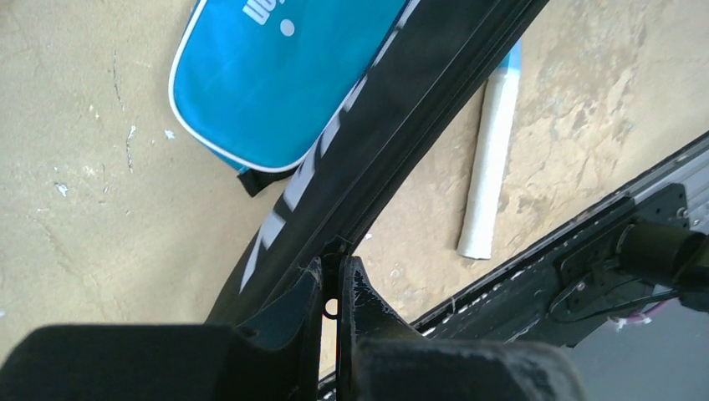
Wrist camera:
1. Roughly how far is the black cover located at 393,125 from pixel 477,38 in the actual scene? [mm] Digits only.
50
2. What's the spatial distance between pixel 221,108 and pixel 232,215? [mm] Digits only.
77
3. What depth would a depth sensor at the camera report for the black cover located at 393,125? [mm] Digits only.
152
4. is pixel 267,200 behind pixel 427,204 depth-wise
No
5. Need the closer of pixel 477,38 and pixel 232,215 to the camera.
pixel 477,38
